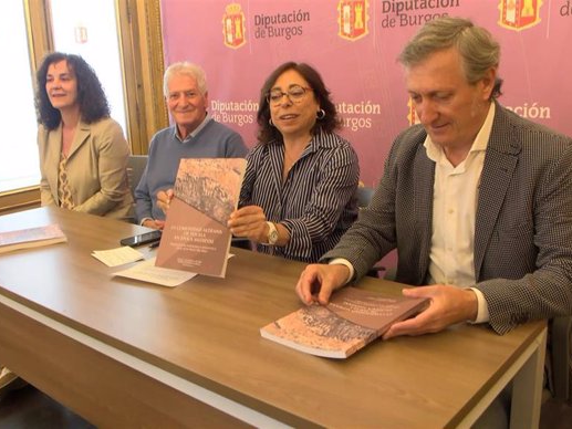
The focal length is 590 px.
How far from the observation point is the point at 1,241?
2.15 metres

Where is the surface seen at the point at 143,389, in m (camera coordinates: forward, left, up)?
(1.61, 0.39, -0.48)

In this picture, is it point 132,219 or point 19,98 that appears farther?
point 19,98

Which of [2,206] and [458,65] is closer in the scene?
[458,65]

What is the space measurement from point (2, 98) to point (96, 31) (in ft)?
2.92

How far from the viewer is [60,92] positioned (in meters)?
3.06

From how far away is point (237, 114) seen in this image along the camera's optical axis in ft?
11.9

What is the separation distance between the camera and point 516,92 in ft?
8.24

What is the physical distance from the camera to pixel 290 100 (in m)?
2.18

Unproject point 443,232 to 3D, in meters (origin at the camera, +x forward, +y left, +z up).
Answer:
(1.70, -0.45, -0.05)

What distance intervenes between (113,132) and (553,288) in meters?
2.37

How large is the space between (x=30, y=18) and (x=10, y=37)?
18cm

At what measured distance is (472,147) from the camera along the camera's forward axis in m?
1.60

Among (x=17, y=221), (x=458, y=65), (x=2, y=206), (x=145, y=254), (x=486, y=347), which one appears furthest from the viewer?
(x=2, y=206)

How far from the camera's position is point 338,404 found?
1.05 m

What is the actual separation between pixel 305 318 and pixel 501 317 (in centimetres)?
44

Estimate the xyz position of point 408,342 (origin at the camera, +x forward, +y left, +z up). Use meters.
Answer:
(1.27, -0.26, -0.27)

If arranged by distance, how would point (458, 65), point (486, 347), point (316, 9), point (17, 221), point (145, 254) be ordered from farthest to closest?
point (316, 9)
point (17, 221)
point (145, 254)
point (458, 65)
point (486, 347)

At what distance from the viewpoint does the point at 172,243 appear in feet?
5.87

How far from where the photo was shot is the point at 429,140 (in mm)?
1712

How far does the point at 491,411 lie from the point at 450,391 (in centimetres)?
45

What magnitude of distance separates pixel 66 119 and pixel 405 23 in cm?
183

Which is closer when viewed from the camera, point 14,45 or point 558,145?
point 558,145
